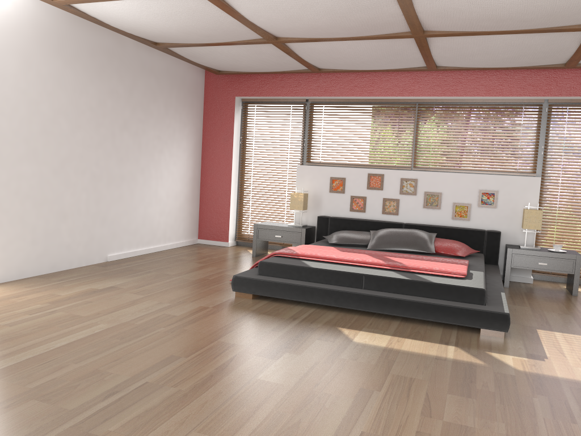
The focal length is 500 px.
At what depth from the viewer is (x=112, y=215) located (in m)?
5.56

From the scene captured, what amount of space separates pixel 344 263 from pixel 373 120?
2771 millimetres

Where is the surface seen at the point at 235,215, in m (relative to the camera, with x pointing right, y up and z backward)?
(-0.79, 0.04, -7.29)

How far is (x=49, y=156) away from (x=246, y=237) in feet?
10.3

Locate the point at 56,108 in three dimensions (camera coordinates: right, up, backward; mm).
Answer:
(-2195, 1030, -4719)

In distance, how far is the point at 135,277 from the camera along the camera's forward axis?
4818mm

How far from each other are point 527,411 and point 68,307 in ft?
10.1

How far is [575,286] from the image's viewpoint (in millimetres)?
5157

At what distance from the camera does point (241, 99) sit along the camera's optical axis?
7116 millimetres

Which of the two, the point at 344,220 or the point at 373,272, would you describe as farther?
the point at 344,220

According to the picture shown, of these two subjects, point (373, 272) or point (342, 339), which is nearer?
point (342, 339)

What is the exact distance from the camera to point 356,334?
3.46 meters

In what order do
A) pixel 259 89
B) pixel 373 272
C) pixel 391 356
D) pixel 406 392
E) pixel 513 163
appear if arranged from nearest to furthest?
pixel 406 392
pixel 391 356
pixel 373 272
pixel 513 163
pixel 259 89

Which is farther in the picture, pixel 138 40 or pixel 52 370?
pixel 138 40

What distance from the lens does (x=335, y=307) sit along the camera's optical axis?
4153 mm

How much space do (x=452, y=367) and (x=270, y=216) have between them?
14.5 feet

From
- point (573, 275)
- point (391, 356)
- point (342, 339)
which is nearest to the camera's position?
point (391, 356)

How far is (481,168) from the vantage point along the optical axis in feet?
20.1

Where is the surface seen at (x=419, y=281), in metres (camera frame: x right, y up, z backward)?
(0.99, -0.49, -3.89)

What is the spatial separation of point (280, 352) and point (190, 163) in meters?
4.45

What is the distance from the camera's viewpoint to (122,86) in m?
5.55

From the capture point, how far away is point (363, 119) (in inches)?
260

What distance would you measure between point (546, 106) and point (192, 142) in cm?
447
